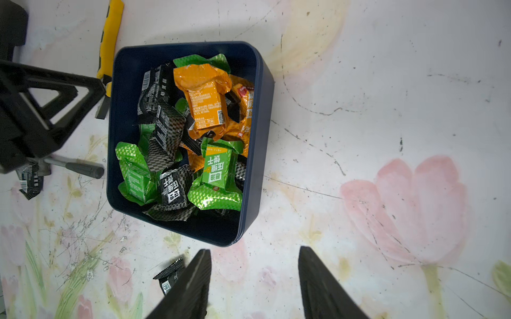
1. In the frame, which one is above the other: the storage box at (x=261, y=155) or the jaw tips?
the storage box at (x=261, y=155)
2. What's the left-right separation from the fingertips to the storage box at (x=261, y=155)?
0.8 cm right
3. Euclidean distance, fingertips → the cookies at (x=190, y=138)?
16.0 cm
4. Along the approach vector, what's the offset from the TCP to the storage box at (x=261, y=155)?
11.6 cm
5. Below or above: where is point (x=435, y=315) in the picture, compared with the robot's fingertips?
below
